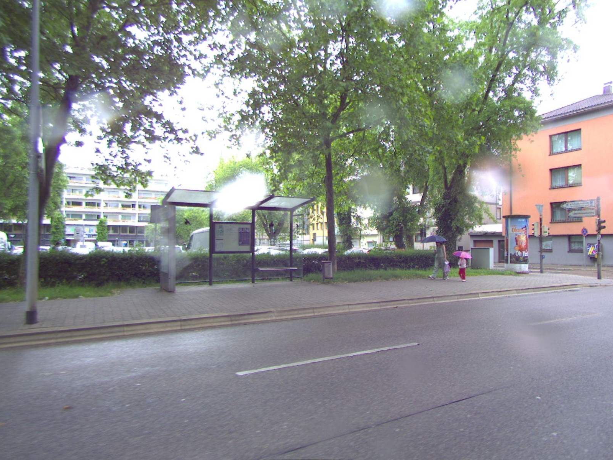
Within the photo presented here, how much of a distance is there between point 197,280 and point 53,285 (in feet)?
13.3

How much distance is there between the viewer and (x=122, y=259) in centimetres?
1261

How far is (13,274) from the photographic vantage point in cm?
1125

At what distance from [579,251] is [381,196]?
17.8 meters

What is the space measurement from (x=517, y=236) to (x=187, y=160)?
719 inches

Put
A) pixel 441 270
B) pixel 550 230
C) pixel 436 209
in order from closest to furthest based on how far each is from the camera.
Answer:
1. pixel 441 270
2. pixel 436 209
3. pixel 550 230

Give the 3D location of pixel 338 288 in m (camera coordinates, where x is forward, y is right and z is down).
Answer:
(11.32, 0.97, 1.67)

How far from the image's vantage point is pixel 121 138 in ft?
45.6

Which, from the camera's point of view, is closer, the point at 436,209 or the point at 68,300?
the point at 68,300

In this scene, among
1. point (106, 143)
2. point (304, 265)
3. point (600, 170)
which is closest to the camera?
point (106, 143)

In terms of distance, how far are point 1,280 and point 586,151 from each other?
3691 cm

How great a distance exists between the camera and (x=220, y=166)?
40.7 m

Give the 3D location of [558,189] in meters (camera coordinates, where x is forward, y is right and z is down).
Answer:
(31.36, 20.98, -3.26)

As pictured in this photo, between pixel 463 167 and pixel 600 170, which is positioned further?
pixel 600 170

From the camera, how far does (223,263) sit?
16181mm

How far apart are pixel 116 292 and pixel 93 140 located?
7.64 meters

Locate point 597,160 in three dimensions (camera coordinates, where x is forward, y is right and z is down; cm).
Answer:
(2912, 2247, -517)

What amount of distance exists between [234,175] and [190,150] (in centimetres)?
2801

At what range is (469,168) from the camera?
20532 millimetres

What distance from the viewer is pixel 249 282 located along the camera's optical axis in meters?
12.3

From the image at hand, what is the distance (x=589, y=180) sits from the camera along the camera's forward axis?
2952 centimetres

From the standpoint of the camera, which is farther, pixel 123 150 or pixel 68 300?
pixel 123 150

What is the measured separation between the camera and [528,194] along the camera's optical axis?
109 ft
